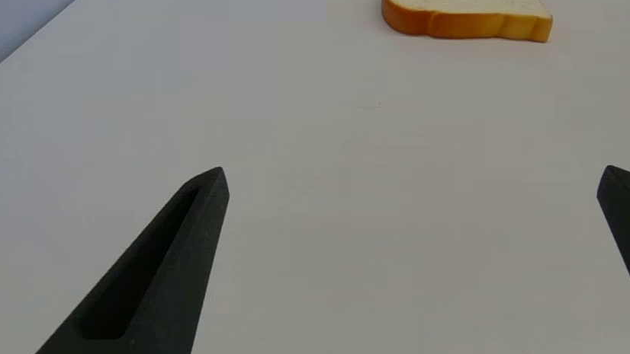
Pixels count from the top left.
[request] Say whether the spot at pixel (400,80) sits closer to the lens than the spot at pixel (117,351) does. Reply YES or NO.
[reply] NO
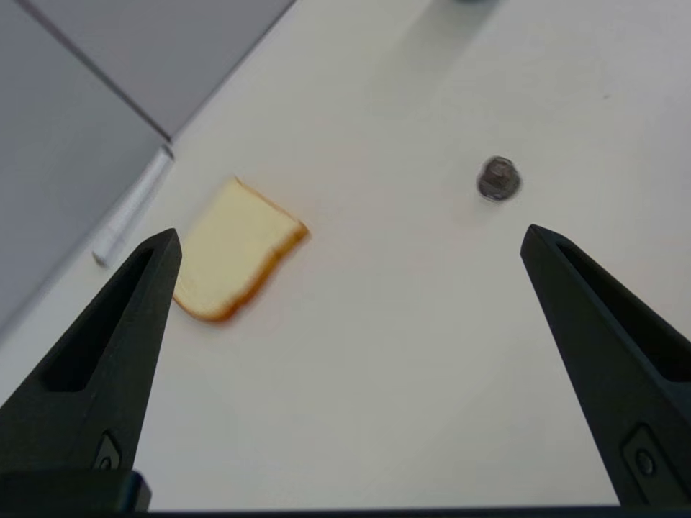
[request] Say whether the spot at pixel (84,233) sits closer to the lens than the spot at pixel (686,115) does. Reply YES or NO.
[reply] NO
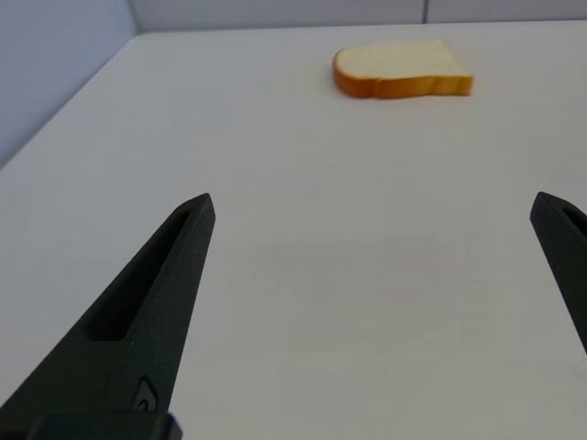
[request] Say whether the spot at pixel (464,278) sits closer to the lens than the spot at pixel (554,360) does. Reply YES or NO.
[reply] NO
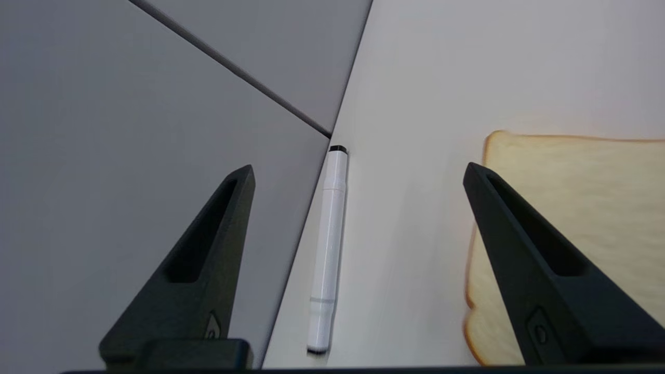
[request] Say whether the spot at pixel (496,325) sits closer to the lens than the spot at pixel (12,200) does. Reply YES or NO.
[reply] NO
